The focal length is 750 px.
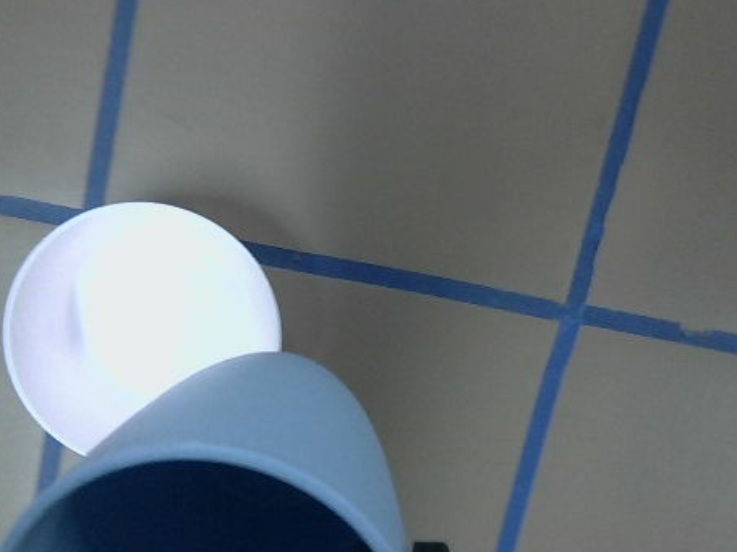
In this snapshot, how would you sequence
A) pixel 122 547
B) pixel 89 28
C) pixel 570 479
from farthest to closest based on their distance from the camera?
pixel 570 479, pixel 89 28, pixel 122 547

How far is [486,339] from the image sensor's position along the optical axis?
372mm

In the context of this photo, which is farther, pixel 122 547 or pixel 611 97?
pixel 611 97

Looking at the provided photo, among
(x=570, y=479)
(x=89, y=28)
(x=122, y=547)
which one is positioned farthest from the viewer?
(x=570, y=479)

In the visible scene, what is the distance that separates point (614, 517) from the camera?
0.385m

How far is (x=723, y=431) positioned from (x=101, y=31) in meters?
0.359

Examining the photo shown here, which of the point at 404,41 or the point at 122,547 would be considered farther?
the point at 404,41

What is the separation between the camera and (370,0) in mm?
352

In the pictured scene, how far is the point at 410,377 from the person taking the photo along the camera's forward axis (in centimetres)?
37.2

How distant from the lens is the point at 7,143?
1.160 ft

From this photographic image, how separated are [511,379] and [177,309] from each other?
0.168 metres

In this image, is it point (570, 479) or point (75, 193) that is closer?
point (75, 193)

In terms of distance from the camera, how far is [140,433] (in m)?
0.135

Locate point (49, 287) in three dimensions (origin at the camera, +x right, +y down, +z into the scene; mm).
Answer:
(-145, 5, 337)

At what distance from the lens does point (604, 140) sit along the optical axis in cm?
36.4

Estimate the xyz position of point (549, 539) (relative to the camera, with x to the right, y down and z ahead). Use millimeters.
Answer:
(94, 137, 385)

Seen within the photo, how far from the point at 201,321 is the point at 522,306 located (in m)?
0.157

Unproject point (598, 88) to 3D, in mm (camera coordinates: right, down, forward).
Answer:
(107, -87, 361)

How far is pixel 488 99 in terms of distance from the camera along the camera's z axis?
0.359 m

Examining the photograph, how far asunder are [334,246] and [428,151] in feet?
0.208

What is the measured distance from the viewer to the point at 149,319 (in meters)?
0.362

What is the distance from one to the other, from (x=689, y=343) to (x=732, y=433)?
0.053 metres

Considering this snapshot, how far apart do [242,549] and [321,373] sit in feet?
0.179
